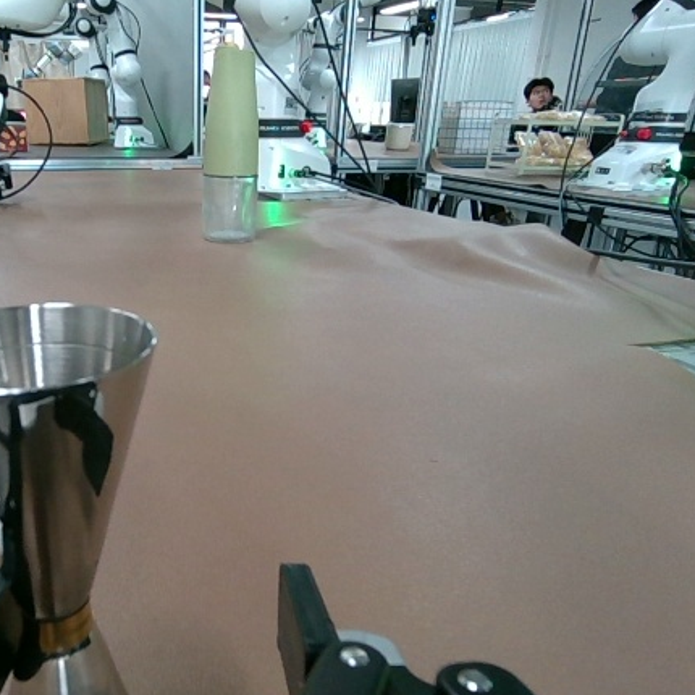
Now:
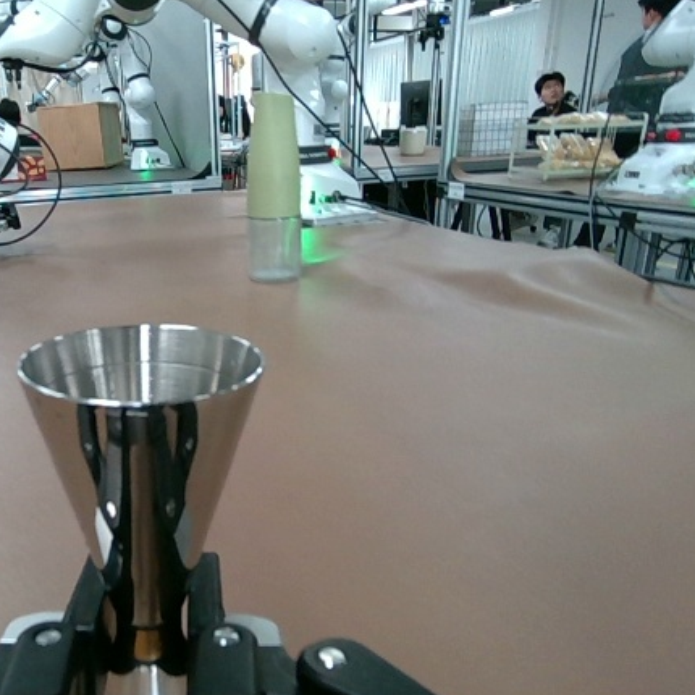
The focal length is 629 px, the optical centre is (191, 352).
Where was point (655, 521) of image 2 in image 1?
[548, 448]
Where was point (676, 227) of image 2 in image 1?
[640, 223]
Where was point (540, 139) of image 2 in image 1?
[518, 135]
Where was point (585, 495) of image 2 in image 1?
[486, 425]
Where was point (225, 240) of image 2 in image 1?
[190, 206]
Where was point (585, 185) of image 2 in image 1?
[558, 180]
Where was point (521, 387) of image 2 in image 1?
[447, 335]
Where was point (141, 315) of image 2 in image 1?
[85, 263]
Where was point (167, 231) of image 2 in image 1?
[134, 198]
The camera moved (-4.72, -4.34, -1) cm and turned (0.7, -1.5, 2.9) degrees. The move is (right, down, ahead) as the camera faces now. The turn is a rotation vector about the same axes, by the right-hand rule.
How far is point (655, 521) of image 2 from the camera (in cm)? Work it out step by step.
Match in image 1: (548, 448)
Lens distortion: small
Without the rotation = (548, 448) rotated by (-0.7, 1.5, -2.9) degrees = (575, 438)
Parallax in y = 438 - 521 = -83 px
Pixels from centre = 438 - 352 = 86 px
Depth = (focal length * move down - pixels from centre * move ahead) / parallax = (629 * (-4.34) - 86 * (-1)) / (-83) = (-2729.86 - (-86)) / (-83) = -2643.86 / (-83) = 31.9 cm
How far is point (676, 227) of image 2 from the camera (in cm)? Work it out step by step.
Match in image 1: (640, 223)
Lens distortion: small
Without the rotation = (640, 223) rotated by (-0.7, 1.5, -2.9) degrees = (657, 205)
Parallax in y = 205 - 227 = -22 px
Pixels from centre = 205 - 352 = -147 px
Depth = (focal length * move down - pixels from centre * move ahead) / parallax = (629 * (-4.34) - (-147) * (-1)) / (-22) = (-2729.86 - 147) / (-22) = -2876.86 / (-22) = 130.8 cm
